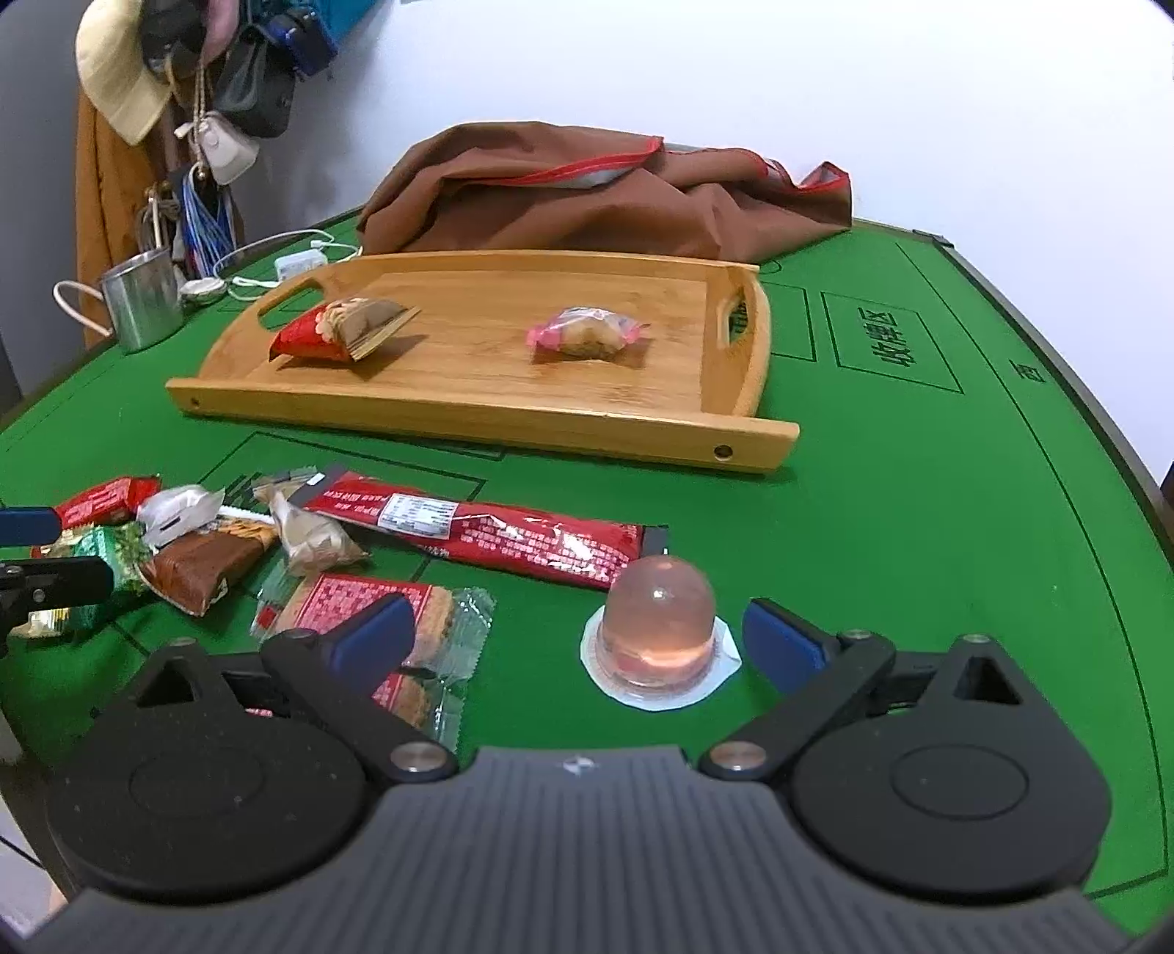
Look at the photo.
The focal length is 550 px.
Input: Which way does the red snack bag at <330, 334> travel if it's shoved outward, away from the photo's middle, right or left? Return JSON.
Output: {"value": "left"}
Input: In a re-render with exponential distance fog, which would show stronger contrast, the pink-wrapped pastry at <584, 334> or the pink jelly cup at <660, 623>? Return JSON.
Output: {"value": "the pink jelly cup"}
